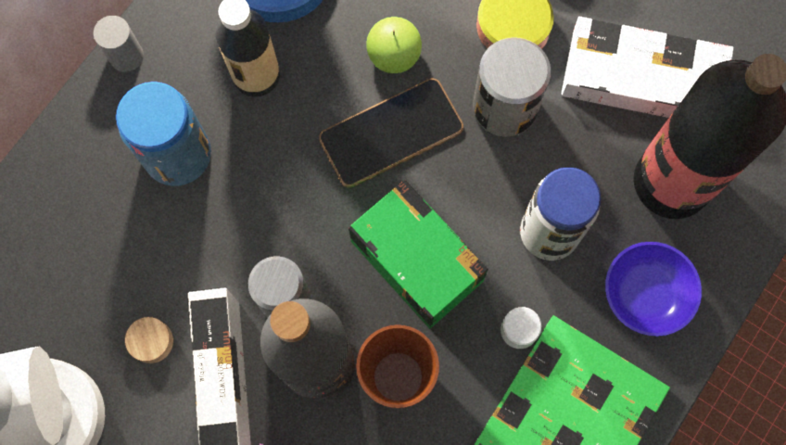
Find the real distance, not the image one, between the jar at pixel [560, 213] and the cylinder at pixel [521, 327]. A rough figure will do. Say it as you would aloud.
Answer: fifteen centimetres
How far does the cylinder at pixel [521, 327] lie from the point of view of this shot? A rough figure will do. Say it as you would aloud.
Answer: one hundred eight centimetres
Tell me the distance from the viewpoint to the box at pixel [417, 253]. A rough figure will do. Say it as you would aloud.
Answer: one hundred six centimetres
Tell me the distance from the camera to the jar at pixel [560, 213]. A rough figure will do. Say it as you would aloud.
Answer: ninety-nine centimetres
